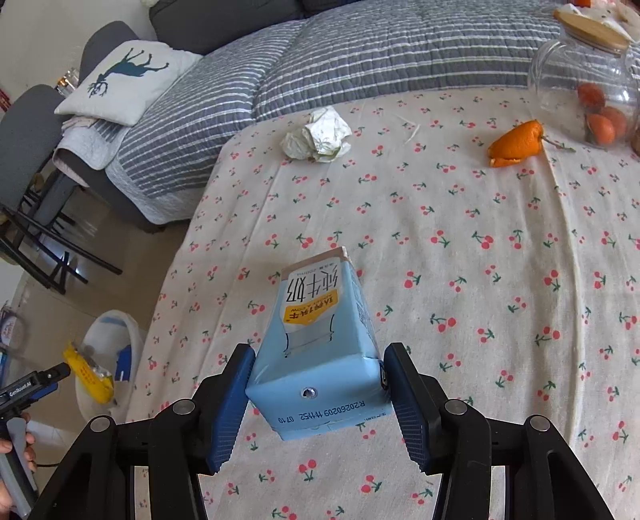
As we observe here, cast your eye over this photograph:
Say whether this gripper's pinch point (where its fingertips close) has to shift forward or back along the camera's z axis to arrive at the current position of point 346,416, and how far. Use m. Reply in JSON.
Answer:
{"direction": "back", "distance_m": 0.031}

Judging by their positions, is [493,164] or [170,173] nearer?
[493,164]

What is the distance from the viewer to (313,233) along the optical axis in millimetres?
253

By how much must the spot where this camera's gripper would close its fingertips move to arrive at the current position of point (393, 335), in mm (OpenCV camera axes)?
(48, 10, 58)

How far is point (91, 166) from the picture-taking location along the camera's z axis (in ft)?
1.774

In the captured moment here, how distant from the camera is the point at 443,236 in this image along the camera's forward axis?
20.6 centimetres

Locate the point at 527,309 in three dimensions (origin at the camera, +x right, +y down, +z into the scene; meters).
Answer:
(0.140, 0.028, 0.156)

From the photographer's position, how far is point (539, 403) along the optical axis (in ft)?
0.406

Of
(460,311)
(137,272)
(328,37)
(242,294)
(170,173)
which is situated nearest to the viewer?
(460,311)

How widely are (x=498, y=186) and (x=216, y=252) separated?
0.928ft

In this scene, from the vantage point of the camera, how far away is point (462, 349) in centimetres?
16.4

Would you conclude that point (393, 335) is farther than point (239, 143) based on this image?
No

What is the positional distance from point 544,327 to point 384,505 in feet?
0.506

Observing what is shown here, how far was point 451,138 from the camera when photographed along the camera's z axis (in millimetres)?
247

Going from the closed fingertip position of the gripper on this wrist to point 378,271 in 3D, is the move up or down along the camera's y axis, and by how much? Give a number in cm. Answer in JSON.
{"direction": "up", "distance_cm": 3.3}

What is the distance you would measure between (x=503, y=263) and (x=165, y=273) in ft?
3.305

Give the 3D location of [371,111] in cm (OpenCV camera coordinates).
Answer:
(6.0, -18.6, 30.1)

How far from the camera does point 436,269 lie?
0.196 meters

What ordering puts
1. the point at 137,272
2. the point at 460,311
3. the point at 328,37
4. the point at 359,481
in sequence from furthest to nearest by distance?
the point at 137,272, the point at 328,37, the point at 460,311, the point at 359,481

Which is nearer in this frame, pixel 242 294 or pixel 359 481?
pixel 359 481

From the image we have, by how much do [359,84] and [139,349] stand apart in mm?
442

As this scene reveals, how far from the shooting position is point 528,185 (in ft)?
0.630

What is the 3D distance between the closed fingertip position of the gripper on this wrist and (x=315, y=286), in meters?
0.030

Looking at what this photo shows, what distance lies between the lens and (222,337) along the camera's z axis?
0.238 metres

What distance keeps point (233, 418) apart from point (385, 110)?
332 millimetres

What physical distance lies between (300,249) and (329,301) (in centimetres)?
13.3

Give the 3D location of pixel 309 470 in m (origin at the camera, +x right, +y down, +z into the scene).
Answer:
(-0.008, 0.137, 0.158)
